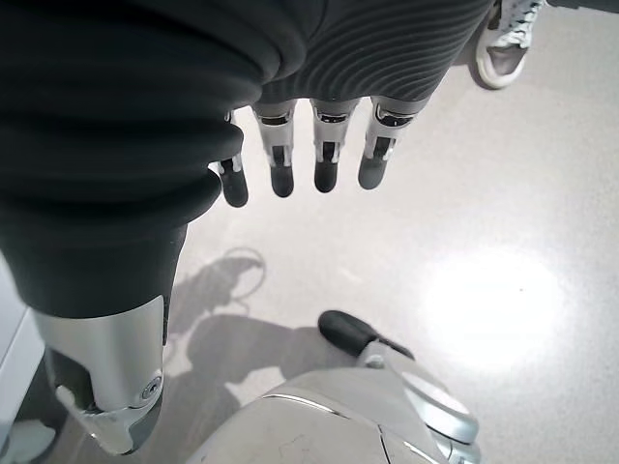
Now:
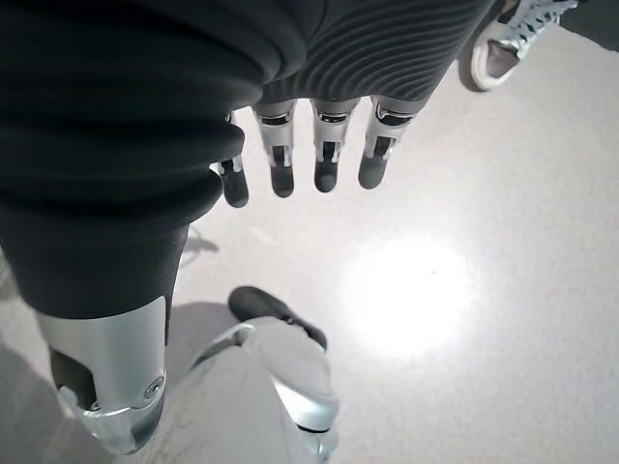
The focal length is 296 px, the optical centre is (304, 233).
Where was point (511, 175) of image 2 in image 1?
[599, 182]
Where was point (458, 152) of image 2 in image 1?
[535, 164]
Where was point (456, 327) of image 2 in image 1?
[551, 345]
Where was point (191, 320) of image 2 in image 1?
[287, 340]
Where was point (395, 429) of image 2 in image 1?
[493, 449]
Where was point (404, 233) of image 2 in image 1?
[484, 251]
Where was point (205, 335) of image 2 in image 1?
[300, 354]
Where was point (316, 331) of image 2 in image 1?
[404, 350]
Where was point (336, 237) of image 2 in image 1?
[413, 259]
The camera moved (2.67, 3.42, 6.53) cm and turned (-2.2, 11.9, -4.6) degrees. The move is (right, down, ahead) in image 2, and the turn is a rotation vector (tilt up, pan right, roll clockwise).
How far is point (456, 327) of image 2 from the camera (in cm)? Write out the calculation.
Same point in image 1: (551, 345)
Lens distortion: small
Without the rotation = (551, 345) rotated by (2.2, -11.9, 4.6) degrees = (451, 333)
Shift in y = 333 - 327 = 6 px, too small to triangulate
Depth ≈ 55.7 cm
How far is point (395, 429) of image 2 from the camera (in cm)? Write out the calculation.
Same point in image 1: (493, 449)
Lens distortion: small
Without the rotation = (493, 449) rotated by (2.2, -11.9, 4.6) degrees = (397, 424)
Shift in y = 424 - 429 = -5 px, too small to triangulate
Depth ≈ 53.9 cm
